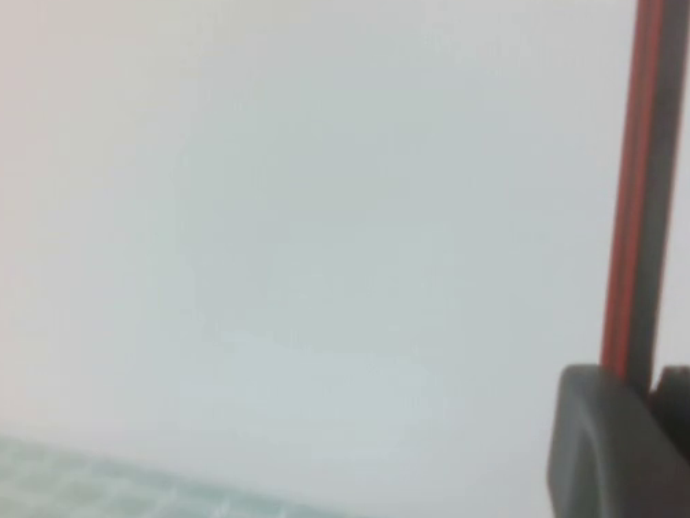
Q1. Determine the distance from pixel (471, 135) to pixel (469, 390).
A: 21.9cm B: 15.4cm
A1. B

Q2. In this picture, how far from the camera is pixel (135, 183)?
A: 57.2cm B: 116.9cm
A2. A

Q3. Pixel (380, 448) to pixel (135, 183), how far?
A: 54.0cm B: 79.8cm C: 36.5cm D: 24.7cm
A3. D

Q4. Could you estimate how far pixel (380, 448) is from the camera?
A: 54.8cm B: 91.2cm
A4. A

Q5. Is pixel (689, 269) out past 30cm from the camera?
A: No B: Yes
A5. B

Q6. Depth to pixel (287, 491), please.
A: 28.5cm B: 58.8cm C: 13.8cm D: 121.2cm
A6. B

